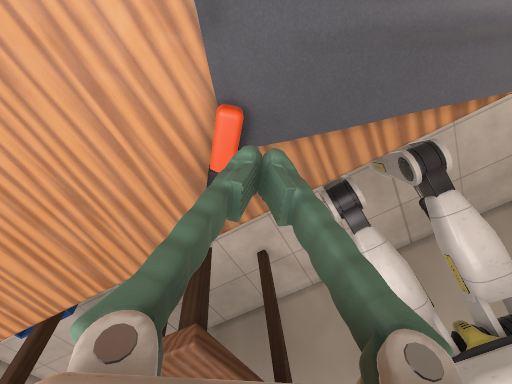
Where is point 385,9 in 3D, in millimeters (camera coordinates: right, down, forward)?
(123, -174, 260)

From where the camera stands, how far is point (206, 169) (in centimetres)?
33.8

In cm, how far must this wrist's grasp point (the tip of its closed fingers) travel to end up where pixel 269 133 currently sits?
15.1

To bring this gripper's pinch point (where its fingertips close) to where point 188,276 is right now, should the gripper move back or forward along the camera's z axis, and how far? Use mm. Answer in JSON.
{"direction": "back", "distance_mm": 72}

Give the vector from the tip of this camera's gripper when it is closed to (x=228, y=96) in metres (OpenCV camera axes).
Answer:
(-0.032, -0.087, 0.115)

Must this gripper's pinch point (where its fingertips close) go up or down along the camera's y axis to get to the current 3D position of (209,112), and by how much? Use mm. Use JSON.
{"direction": "up", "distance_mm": 73}

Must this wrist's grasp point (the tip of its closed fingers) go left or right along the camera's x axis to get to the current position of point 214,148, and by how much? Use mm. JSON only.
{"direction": "left", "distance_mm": 47}

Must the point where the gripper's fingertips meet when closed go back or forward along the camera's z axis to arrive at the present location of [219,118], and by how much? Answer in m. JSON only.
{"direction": "forward", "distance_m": 0.101}

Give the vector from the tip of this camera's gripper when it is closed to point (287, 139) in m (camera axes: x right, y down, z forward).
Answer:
(0.034, -0.047, 0.144)

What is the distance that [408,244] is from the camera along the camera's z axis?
153.1cm

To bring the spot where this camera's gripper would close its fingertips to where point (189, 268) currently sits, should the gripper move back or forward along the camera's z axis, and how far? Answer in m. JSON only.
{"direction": "back", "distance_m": 0.072}

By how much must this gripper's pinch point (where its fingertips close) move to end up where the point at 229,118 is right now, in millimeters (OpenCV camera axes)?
(-29, -59, 100)

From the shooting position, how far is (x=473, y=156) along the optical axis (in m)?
1.272

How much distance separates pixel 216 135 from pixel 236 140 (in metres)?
0.022

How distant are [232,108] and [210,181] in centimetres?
8.6

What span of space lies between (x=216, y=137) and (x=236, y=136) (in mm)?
21

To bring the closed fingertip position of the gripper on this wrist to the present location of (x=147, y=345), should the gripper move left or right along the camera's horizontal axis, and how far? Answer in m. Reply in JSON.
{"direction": "left", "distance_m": 0.028}

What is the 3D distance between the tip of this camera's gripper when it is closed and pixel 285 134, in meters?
0.154

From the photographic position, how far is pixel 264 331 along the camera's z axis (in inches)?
61.05

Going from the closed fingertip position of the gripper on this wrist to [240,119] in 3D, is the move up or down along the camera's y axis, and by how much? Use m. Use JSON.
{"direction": "up", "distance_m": 0.059}
